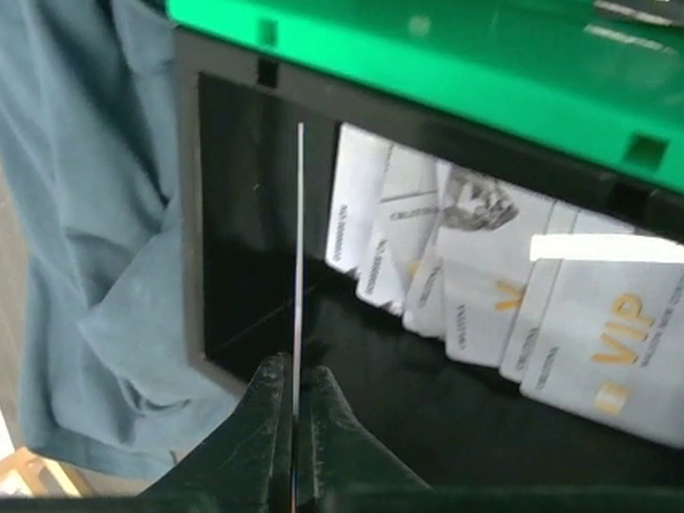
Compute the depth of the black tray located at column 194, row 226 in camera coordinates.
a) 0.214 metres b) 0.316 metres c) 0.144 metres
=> a)
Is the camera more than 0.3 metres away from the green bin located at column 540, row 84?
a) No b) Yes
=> a)
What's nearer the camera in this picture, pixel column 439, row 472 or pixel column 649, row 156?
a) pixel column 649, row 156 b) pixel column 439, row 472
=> a)
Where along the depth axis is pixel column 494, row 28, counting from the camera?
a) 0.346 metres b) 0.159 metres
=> b)
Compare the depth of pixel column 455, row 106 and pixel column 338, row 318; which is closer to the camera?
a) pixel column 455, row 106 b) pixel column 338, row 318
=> a)
